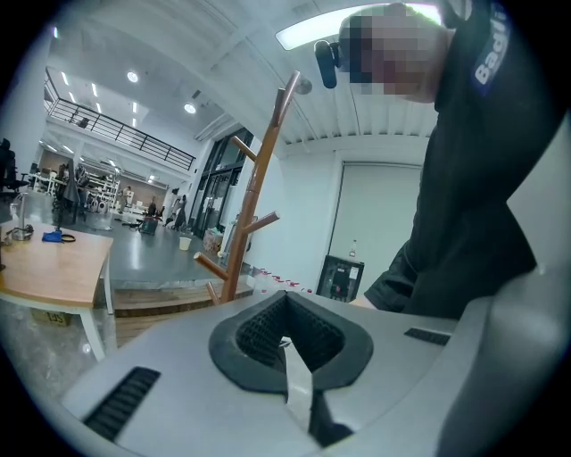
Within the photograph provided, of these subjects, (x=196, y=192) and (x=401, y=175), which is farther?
(x=196, y=192)

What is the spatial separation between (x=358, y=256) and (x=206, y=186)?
531.1 centimetres

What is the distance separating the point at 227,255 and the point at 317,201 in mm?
2045

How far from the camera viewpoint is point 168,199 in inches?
198.56

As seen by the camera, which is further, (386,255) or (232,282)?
(386,255)

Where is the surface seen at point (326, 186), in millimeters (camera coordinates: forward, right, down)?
(2052, 662, -650)

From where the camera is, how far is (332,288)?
4.061 feet

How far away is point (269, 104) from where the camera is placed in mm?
1546

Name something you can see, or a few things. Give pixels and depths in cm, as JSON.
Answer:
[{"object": "coat rack", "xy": [253, 196], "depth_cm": 29.4}]

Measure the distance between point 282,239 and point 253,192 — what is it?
6.535ft

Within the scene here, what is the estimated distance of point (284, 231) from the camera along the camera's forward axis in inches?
89.53

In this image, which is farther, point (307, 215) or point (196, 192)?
point (196, 192)

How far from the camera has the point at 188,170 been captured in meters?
5.193

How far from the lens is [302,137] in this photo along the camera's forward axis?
7.066 ft

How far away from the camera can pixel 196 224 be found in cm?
454.7

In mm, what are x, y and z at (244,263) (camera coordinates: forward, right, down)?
(2525, -813, 727)

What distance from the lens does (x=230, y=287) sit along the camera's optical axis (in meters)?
0.281

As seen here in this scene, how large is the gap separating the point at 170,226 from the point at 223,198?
277.3 centimetres
